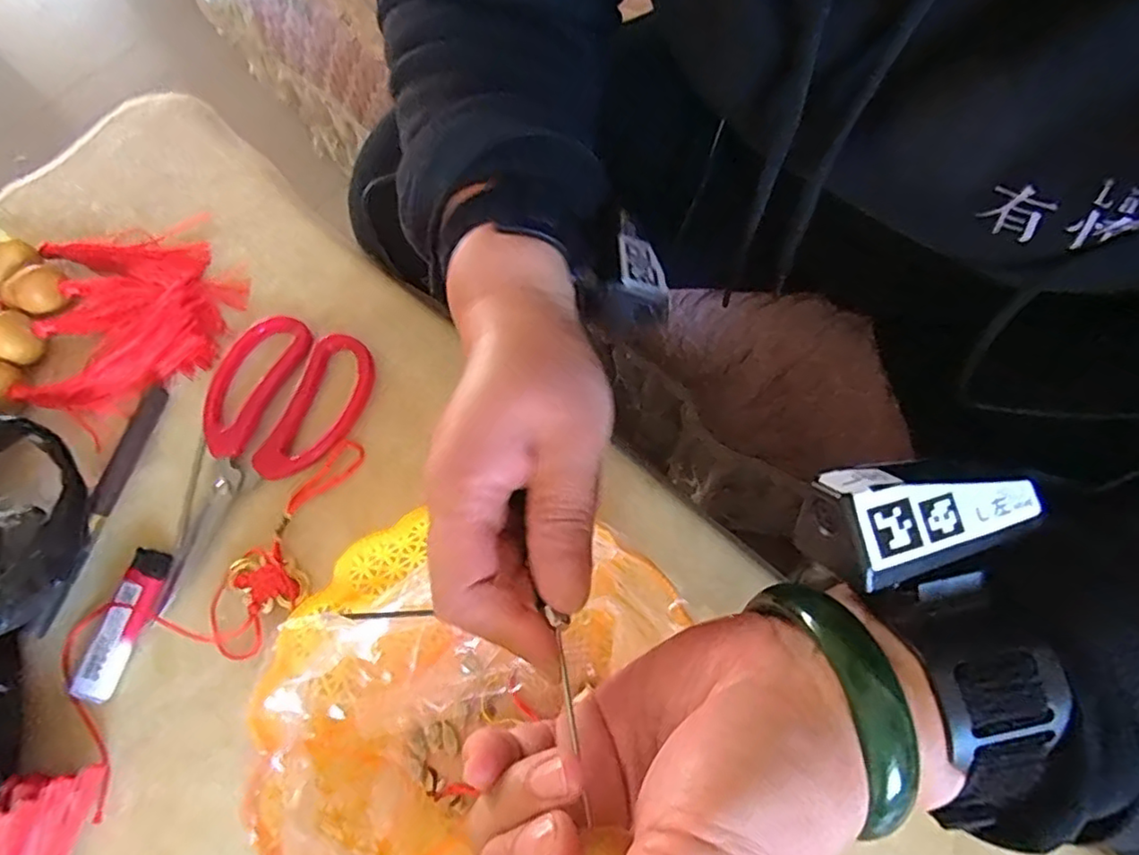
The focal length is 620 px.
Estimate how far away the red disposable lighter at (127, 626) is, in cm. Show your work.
Edge pixels: (159, 550), (83, 701)
Actual size across the view ~ 9.4 cm
Size in pixels = sqrt((159 - 83)**2 + (701 - 550)**2) = 169 px
Distance from the camera = focal length * actual size / size in pixels = 620 * 9.4 / 169 = 34.5 cm
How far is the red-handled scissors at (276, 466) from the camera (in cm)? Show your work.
Edge pixels: (166, 582), (375, 379)
Actual size across the view ~ 17.4 cm
Size in pixels = sqrt((375 - 166)**2 + (582 - 379)**2) = 291 px
Distance from the camera = focal length * actual size / size in pixels = 620 * 17.4 / 291 = 37.1 cm
